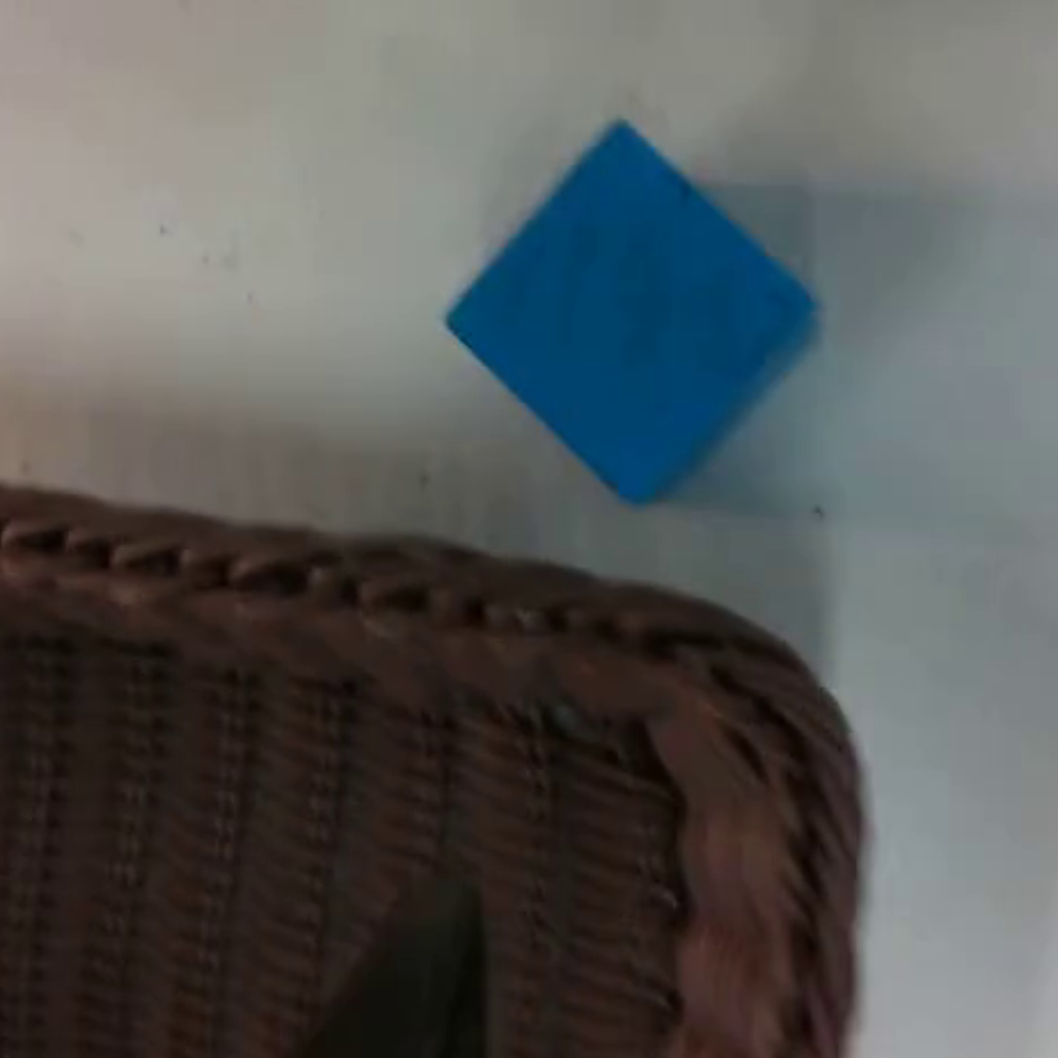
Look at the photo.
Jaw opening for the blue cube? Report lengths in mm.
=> 52
